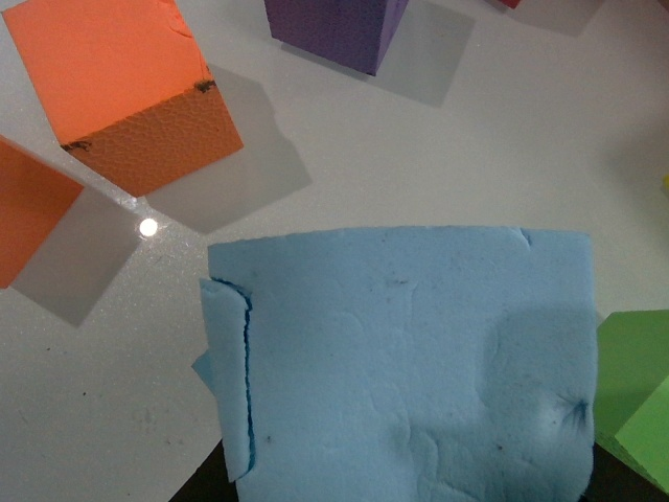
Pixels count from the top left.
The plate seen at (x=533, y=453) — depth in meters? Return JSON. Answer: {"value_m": null}
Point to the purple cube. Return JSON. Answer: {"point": [335, 31]}
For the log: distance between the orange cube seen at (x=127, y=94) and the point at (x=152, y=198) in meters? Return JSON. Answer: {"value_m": 0.068}
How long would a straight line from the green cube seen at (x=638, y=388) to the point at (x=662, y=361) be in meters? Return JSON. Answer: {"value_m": 0.013}
